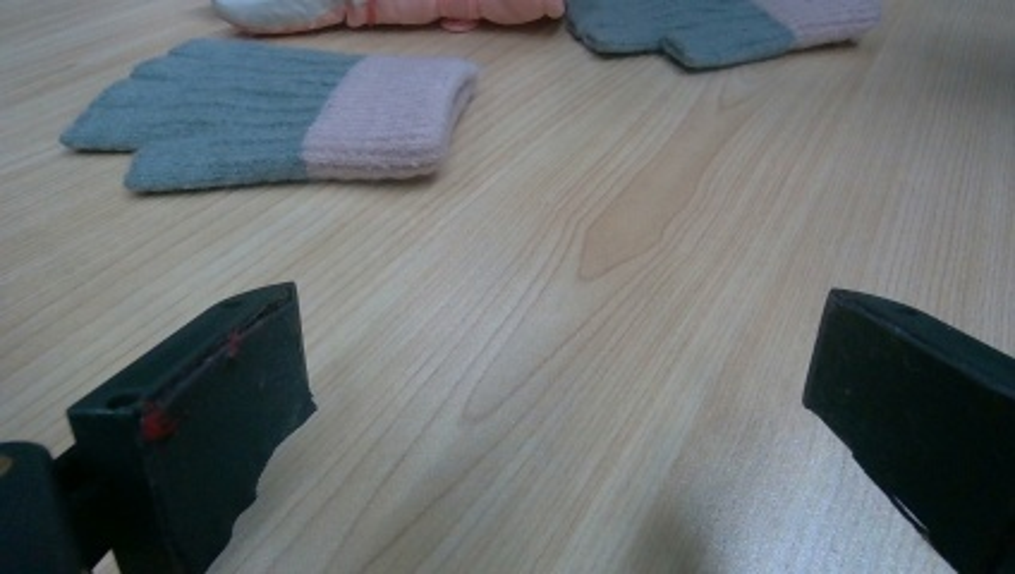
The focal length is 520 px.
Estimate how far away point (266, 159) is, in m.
0.19
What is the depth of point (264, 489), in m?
0.12
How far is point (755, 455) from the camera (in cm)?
12.5
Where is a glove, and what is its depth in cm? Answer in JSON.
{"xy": [709, 32], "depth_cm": 26.6}
